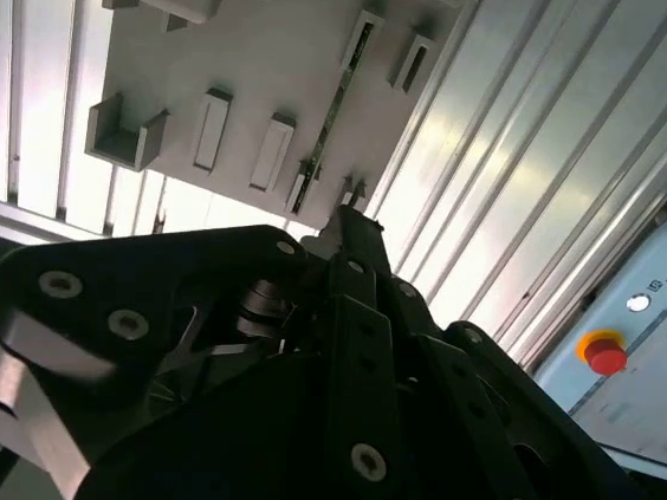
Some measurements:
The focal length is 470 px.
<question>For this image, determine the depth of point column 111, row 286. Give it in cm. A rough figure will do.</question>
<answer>8cm</answer>
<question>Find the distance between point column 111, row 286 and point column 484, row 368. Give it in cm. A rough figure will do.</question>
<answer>9cm</answer>
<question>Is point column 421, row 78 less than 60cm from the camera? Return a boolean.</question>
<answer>True</answer>
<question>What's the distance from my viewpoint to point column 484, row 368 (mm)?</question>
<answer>116mm</answer>
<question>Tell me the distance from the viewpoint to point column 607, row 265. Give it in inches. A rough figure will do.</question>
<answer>15in</answer>
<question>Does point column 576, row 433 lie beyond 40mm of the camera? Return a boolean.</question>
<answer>True</answer>
